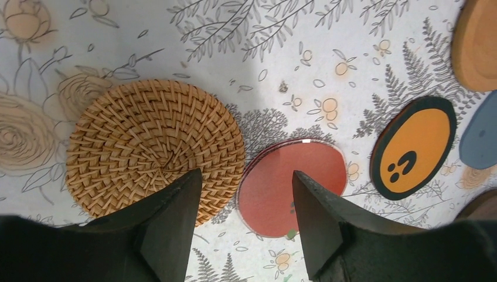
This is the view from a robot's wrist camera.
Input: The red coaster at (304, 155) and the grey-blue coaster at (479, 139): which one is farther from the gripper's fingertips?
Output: the grey-blue coaster
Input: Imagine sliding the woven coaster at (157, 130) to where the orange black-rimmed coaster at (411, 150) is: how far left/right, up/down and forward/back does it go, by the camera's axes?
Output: 0.183m to the right; 0.012m down; 0.066m forward
